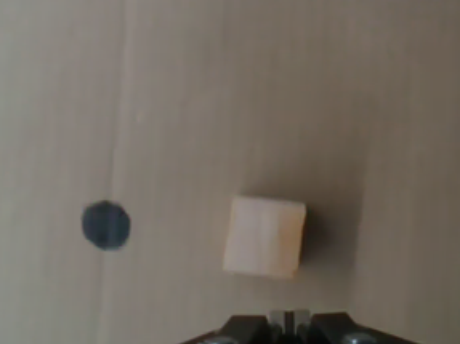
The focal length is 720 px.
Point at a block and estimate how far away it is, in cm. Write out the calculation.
Position in the image: (268, 220)
Endpoints: (259, 274), (270, 198)
Apparent size = √((270 − 259)² + (274 − 198)²) = 77 px
Actual size ≈ 3.1 cm
Depth = focal length × actual size ÷ apparent size = 720 × 3.1 ÷ 77 = 29.0 cm
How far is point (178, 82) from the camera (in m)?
0.318
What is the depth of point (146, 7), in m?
0.321
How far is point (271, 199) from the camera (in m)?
0.311
